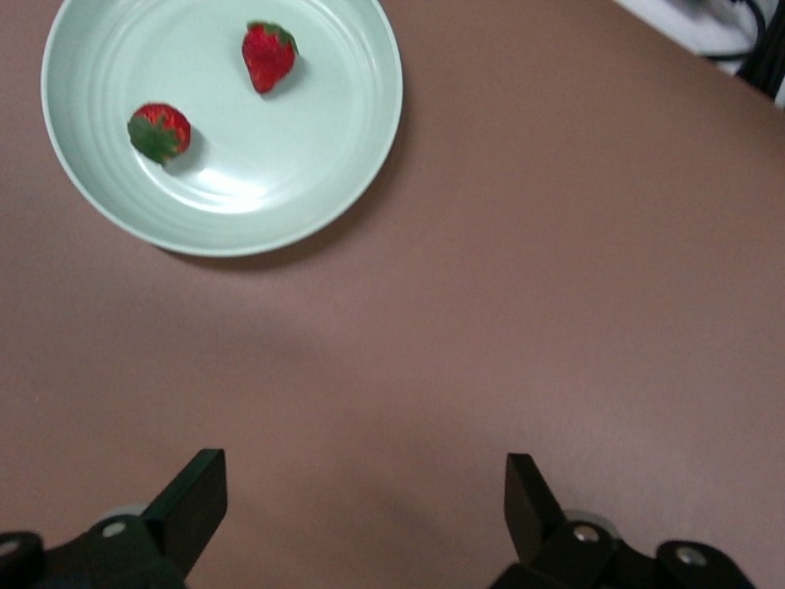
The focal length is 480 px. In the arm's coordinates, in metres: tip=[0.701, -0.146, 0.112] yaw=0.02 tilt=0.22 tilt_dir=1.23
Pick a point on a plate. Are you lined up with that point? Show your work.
Plate: at (276, 162)
Spot straight below the gripper: (364, 429)
Error right in the picture: about -0.050 m
Error up in the picture: about 0.159 m
Picture right, in the arm's axes = (cos(yaw), sin(yaw)) = (cos(0.02), sin(0.02)) = (1.000, 0.020)
Picture up, in the arm's axes = (-sin(yaw), cos(yaw)) = (-0.020, 1.000)
Move = error right * picture right + error up * picture up = -0.050 * (1.000, 0.020) + 0.159 * (-0.020, 1.000) = (-0.053, 0.158) m
New position = tip + move = (0.701, -0.146) + (-0.053, 0.158) = (0.648, 0.012) m
Distance to move = sqrt((-0.053)^2 + 0.158^2) = 0.167 m
Lined up (within 0.02 m)? 0.167 >= 0.02, so no
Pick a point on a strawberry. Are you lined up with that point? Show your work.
Strawberry: at (268, 43)
Spot straight below the gripper: (364, 429)
Error right in the picture: about -0.051 m
Error up in the picture: about 0.217 m
Picture right, in the arm's axes = (cos(yaw), sin(yaw)) = (cos(0.02), sin(0.02)) = (1.000, 0.020)
Picture up, in the arm's axes = (-sin(yaw), cos(yaw)) = (-0.020, 1.000)
Move = error right * picture right + error up * picture up = -0.051 * (1.000, 0.020) + 0.217 * (-0.020, 1.000) = (-0.055, 0.216) m
New position = tip + move = (0.701, -0.146) + (-0.055, 0.216) = (0.646, 0.070) m
Distance to move = sqrt((-0.055)^2 + 0.216^2) = 0.223 m
Lined up (within 0.02 m)? 0.223 >= 0.02, so no
